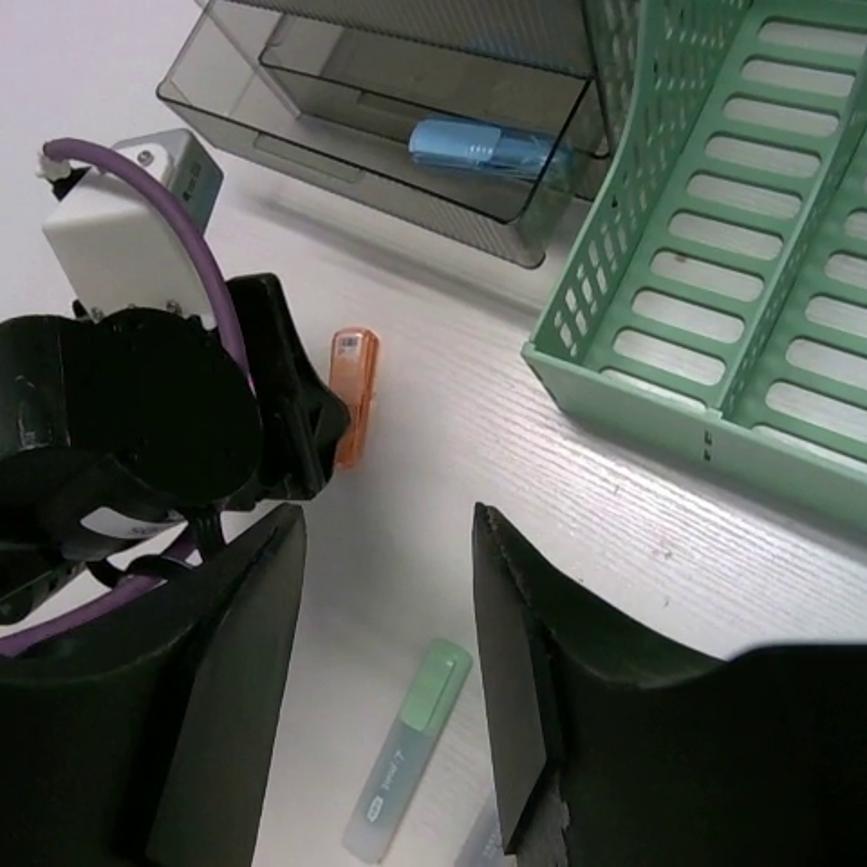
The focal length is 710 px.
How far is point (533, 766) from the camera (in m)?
0.08
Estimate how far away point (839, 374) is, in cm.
33.6
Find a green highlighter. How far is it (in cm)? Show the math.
Position in the image: (439, 681)
Edge pixels: (386, 742), (427, 761)
Span in the image = √((427 - 386)² + (761 - 742)²) = 45 px
Actual span ≈ 2.3 cm
Distance = focal length · actual span / span in the image = 710 · 2.3 / 45 = 36.3 cm
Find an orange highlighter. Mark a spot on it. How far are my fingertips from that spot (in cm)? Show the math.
Where the fingertips would meet: at (387, 522), depth ≈ 14.9 cm
Orange highlighter: at (354, 344), depth ≈ 42.4 cm
Ahead = object depth - fingertip depth = 42.4 - 14.9 = 27.5 cm
Right of the fingertips ≈ -3.1 cm
Down from the fingertips ≈ -7.6 cm
Straight-line distance = √(ahead² + right² + down²) = √(27.5² + (-3.1)² + (-7.6)²) = 28.7 cm
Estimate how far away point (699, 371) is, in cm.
36.0
